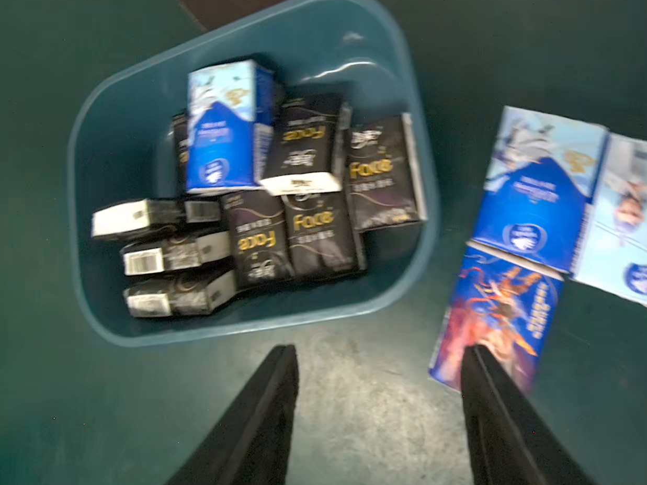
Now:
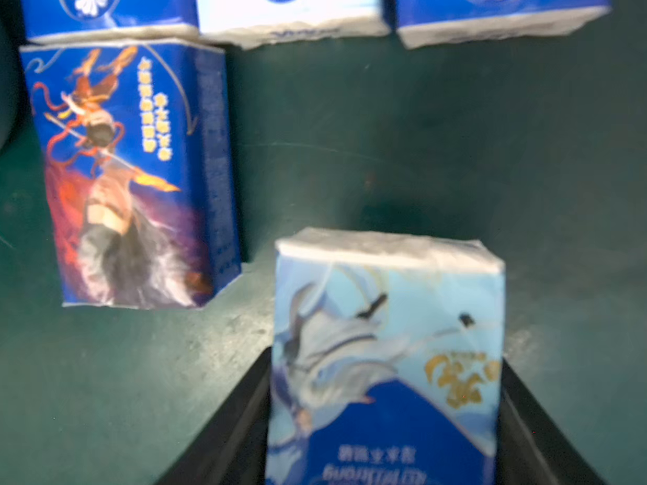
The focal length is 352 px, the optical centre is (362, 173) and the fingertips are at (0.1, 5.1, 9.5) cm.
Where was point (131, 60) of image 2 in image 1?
[536, 281]
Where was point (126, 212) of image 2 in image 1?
[506, 356]
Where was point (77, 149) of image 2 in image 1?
[489, 311]
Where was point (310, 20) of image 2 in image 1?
out of view
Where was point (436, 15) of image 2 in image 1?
out of view
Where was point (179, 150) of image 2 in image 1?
[544, 335]
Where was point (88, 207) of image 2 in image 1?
[479, 339]
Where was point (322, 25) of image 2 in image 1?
out of view
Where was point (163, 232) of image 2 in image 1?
[520, 374]
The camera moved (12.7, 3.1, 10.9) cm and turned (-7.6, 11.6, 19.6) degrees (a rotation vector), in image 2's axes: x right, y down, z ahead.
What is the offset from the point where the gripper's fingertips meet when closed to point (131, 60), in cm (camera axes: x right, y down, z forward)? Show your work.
In image 1: (536, 281)
Lens distortion: small
With the camera's turn undone = (536, 281) rotated by (7.6, -11.6, -19.6) degrees = (468, 180)
Parallax in x = 468 - 131 = 337 px
Pixels from centre = 468 - 362 = 106 px
Depth = (focal length * move right - pixels from centre * move ahead) / parallax = (352 * 12.7 - 106 * 10.9) / 337 = (4470.4 - 1155.4) / 337 = 3315 / 337 = 9.8 cm
Right of the camera: about -6.5 cm
Down from the camera: about -2.9 cm
From the fingertips = (right, down, depth) - fingertips = (-6.5, -2.9, 9.8) - (0.1, 5.1, 9.5) = (-6.6, -8.0, 0.3) cm
Between the fingers? no
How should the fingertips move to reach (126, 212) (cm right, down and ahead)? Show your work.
In image 1: (506, 356)
Lens distortion: small
With the camera's turn undone = (506, 356) rotated by (7.6, -11.6, -19.6) degrees = (463, 251)
Parallax in x = 463 - 126 = 337 px
Pixels from centre = 463 - 362 = 101 px
Depth = (focal length * move right - pixels from centre * move ahead) / parallax = (352 * 12.7 - 101 * 10.9) / 337 = (4470.4 - 1100.9) / 337 = 3369.5 / 337 = 10.0 cm
Right of the camera = (x - centre x) * depth / focal length = (126 - 362) * 10.0 / 352 = -6.7 cm
Down from the camera = (y - centre y) * depth / focal length = (212 - 173) * 10.0 / 352 = 1.1 cm
From the fingertips = (right, down, depth) - fingertips = (-6.7, 1.1, 10.0) - (0.1, 5.1, 9.5) = (-6.8, -4.0, 0.5) cm
Between the fingers? no
